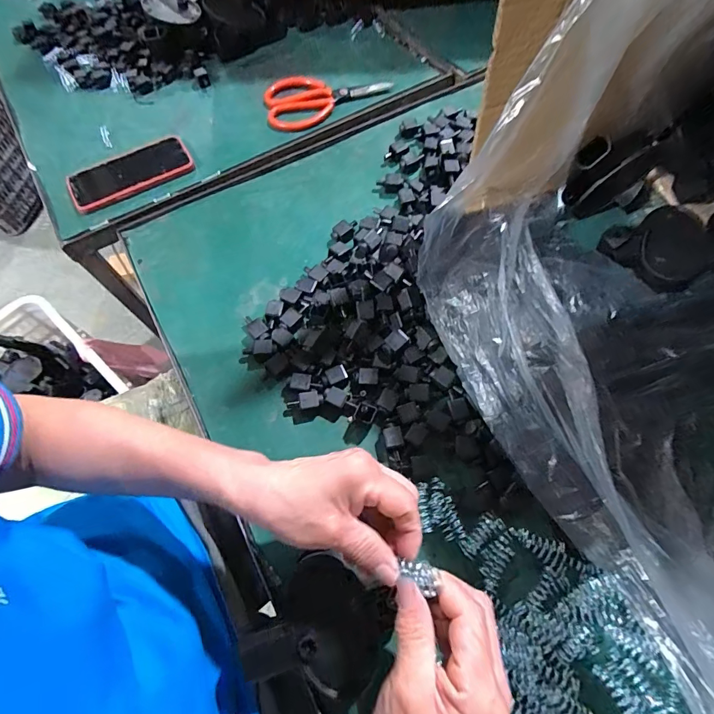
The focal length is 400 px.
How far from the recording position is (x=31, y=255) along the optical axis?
3.803ft

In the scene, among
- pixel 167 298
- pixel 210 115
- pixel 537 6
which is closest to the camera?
pixel 537 6

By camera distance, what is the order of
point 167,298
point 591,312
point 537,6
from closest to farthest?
point 537,6
point 591,312
point 167,298

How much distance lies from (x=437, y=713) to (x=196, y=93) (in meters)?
0.723

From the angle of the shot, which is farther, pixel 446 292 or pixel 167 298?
pixel 167 298

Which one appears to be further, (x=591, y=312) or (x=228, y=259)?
(x=228, y=259)

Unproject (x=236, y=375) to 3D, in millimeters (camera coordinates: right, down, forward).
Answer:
(-127, 19, 423)

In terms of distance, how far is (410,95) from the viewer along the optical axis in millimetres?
569

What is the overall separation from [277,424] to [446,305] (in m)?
0.211

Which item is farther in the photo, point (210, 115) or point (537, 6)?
point (210, 115)

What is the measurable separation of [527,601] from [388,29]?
0.773m

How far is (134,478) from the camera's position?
0.936 ft

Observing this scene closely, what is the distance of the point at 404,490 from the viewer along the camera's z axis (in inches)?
10.46

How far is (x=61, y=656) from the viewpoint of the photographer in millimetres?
225

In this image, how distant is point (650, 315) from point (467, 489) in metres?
0.257

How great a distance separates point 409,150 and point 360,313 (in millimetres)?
256

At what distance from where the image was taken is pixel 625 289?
1.354 ft

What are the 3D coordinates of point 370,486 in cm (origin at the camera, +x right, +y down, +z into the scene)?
(0.8, 8.1, 25.2)

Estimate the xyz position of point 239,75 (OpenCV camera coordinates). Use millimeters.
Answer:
(-172, -414, 590)

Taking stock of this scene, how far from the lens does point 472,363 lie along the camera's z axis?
383 mm

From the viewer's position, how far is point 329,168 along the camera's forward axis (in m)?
0.539

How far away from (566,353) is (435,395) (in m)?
0.123

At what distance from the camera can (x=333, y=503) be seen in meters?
0.253
